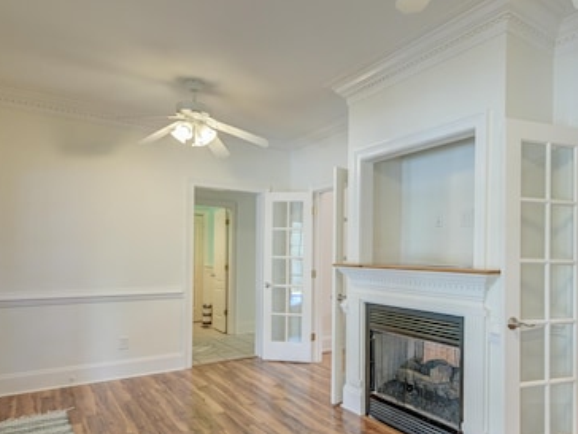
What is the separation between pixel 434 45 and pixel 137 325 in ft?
12.7

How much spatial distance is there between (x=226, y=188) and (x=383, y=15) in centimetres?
311

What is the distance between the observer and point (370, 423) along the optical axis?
3177 mm

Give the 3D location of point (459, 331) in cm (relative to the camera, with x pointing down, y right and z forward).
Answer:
(70, 105, 257)

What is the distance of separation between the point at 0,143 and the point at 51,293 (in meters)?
1.38

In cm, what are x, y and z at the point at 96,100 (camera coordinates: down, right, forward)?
(-102, -169, 460)

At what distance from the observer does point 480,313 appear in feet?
7.98

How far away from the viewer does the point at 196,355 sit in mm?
5678

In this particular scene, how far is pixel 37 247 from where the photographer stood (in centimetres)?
461

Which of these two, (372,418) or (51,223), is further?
(51,223)

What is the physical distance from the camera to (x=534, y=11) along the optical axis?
2.43 meters

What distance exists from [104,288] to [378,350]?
2902 millimetres

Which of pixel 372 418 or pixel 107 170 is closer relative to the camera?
pixel 372 418

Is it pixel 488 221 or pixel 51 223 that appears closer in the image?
pixel 488 221

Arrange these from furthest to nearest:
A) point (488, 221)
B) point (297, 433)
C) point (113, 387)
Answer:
point (113, 387)
point (297, 433)
point (488, 221)

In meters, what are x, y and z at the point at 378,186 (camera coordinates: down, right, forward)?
(-0.24, 0.75, 3.63)

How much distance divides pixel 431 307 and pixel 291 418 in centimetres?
146

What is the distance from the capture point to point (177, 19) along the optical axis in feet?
9.95

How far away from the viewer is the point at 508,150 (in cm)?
229

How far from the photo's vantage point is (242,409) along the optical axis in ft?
12.0

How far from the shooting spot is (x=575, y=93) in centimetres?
248

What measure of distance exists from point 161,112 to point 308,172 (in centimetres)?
168

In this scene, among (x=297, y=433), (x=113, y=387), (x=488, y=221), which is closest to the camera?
(x=488, y=221)
